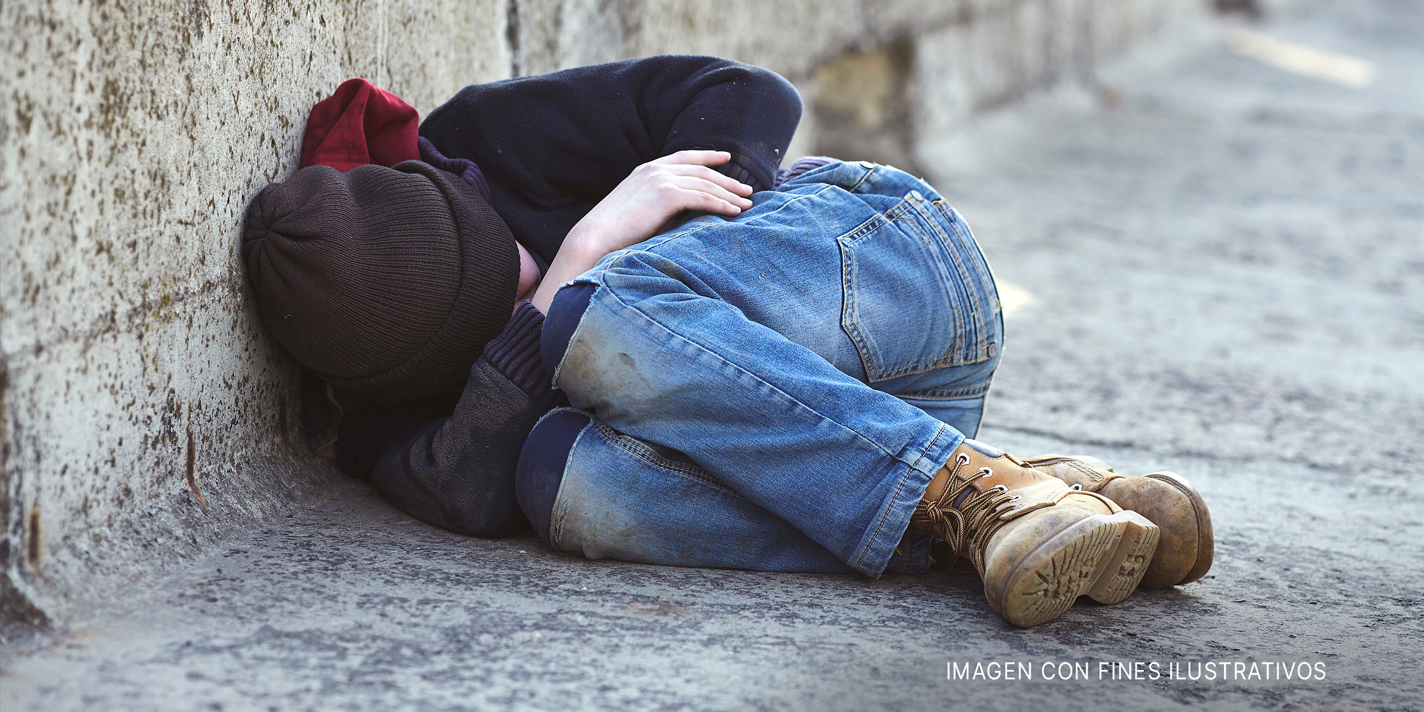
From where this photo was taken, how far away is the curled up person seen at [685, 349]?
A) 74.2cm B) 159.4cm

B

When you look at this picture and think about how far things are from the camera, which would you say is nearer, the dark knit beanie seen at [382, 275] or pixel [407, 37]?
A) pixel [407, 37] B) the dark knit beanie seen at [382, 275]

B

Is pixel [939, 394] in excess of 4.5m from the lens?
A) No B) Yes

A

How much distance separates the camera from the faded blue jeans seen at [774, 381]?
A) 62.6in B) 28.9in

A

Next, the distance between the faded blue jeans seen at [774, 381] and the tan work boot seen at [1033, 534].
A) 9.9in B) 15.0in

A

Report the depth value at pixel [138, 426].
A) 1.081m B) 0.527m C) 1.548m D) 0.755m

C

